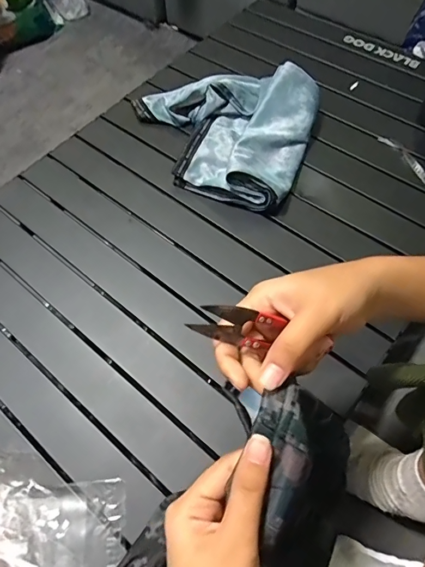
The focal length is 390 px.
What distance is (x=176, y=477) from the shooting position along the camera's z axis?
1.351 ft

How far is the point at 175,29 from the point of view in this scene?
1.50 meters

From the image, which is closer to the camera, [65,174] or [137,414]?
[137,414]

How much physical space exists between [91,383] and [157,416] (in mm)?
87

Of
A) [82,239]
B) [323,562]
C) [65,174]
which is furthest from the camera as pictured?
[65,174]

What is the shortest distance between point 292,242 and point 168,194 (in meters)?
0.20

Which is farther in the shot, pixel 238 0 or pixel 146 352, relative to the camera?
pixel 238 0

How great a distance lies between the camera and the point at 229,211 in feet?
1.88

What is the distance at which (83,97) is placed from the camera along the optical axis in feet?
4.49

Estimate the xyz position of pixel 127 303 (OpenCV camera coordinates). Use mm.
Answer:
(-110, 26, 514)

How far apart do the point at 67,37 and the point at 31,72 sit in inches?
9.23

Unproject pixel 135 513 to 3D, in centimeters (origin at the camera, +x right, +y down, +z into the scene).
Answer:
(-7.7, 23.0, 39.5)

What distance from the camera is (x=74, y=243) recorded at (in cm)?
56.2

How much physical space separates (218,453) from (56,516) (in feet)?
0.57

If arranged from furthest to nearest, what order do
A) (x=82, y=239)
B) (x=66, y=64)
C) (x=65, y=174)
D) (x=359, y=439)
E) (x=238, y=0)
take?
(x=66, y=64), (x=238, y=0), (x=65, y=174), (x=82, y=239), (x=359, y=439)

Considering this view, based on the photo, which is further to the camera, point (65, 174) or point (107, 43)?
point (107, 43)

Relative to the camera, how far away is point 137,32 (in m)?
1.52

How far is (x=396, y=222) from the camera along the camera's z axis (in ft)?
1.84

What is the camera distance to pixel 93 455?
0.43 metres

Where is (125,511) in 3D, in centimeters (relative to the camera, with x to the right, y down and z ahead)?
(-8.7, 22.9, 39.6)

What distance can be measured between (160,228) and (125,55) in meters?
1.17

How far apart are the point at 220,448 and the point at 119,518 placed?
121 millimetres

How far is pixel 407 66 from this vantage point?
2.325 ft
